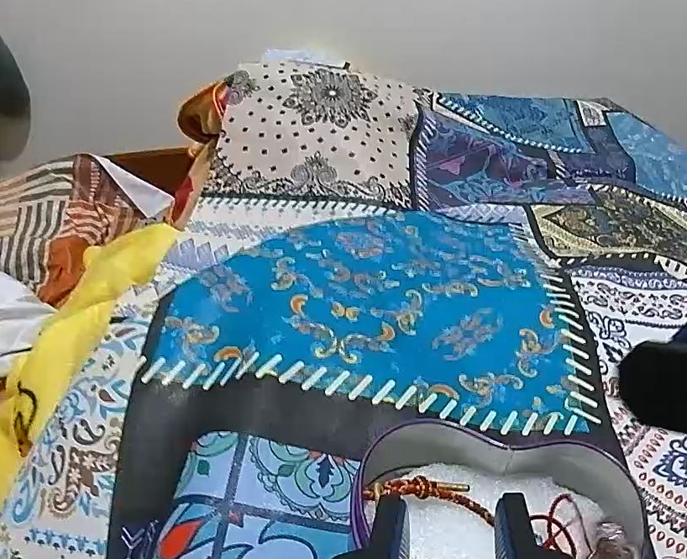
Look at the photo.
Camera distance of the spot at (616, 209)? 45.0 cm.
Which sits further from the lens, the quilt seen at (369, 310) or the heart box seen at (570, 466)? The quilt.
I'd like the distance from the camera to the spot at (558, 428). 21.3 cm.
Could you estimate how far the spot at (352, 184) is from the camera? 52.2 cm.
